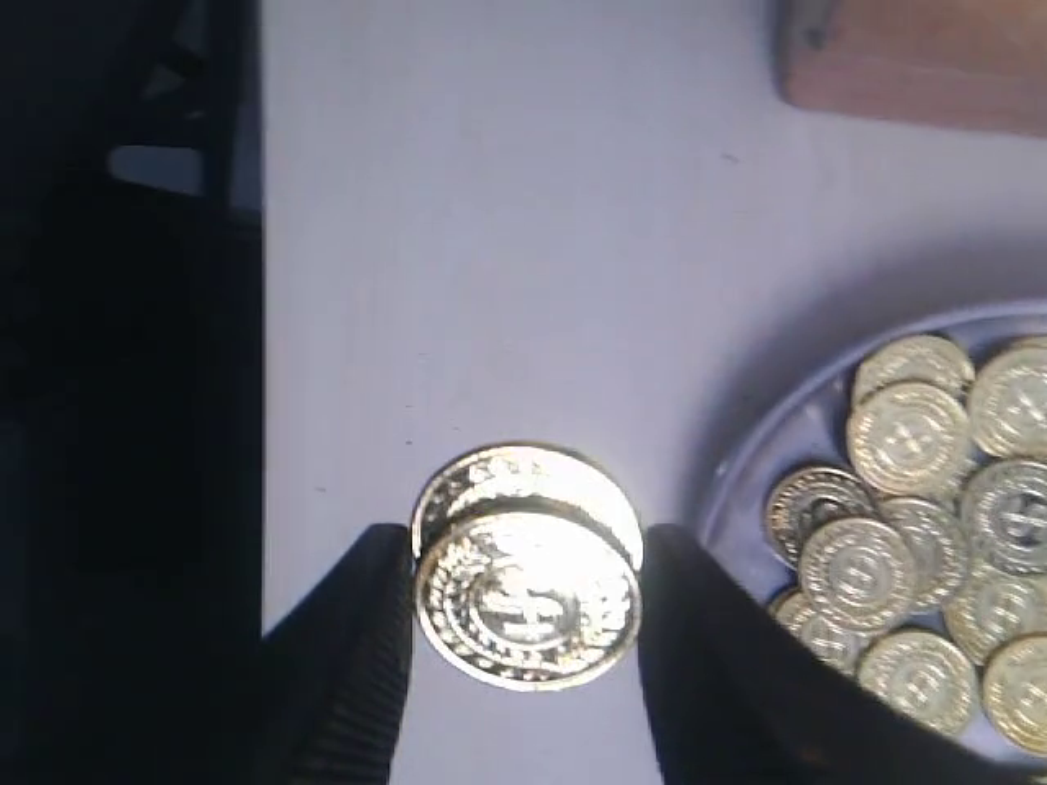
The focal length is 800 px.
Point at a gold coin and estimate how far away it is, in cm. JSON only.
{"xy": [527, 607], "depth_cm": 11.4}
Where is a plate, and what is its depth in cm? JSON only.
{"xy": [745, 475], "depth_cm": 24.9}
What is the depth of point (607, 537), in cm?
11.1
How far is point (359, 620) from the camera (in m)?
0.088
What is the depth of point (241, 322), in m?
0.289
